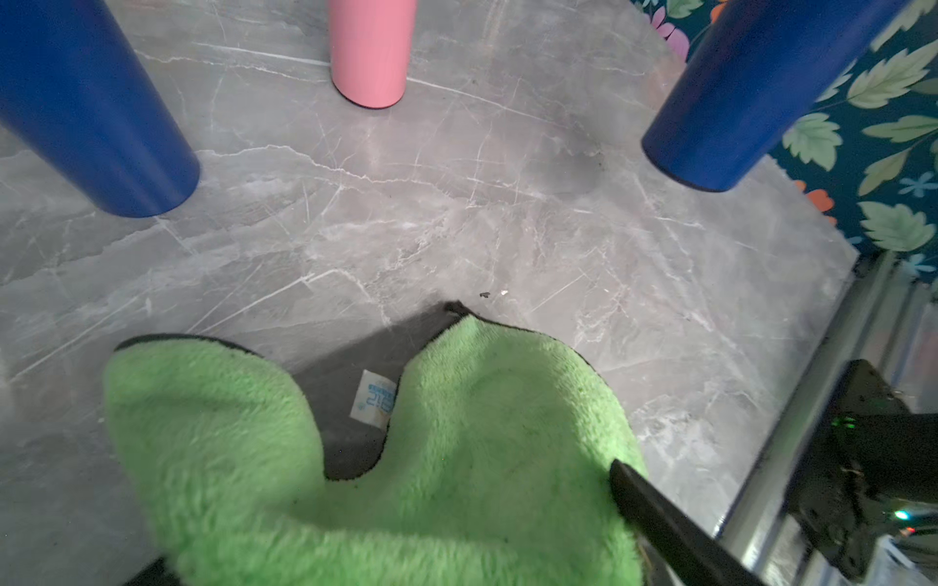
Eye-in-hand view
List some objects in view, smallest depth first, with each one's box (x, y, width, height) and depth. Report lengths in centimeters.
- blue tumbler: [641, 0, 267, 191]; 17.3 cm
- pink tumbler: [329, 0, 88, 108]; 24.1 cm

